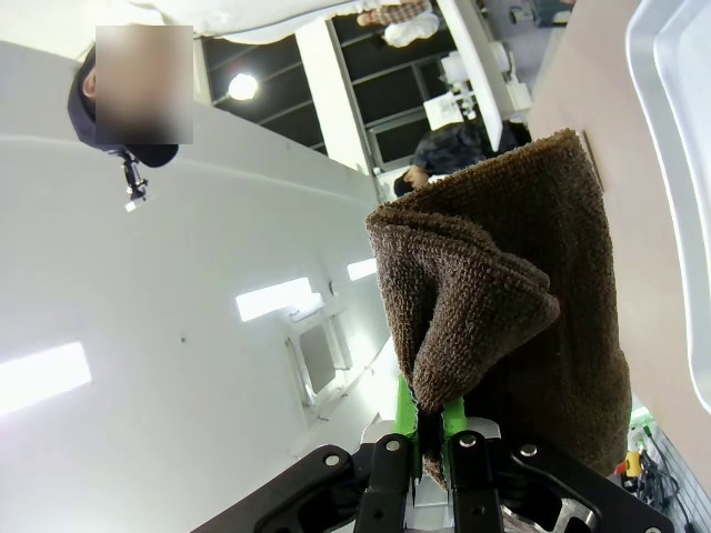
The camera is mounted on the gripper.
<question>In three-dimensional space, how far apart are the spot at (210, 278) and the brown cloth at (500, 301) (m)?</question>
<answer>~2.34 m</answer>
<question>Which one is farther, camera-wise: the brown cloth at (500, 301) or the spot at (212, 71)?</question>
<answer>the spot at (212, 71)</answer>
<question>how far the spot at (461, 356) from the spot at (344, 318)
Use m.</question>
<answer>~3.73 m</answer>
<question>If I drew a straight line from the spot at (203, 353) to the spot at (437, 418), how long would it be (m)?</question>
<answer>~2.14 m</answer>
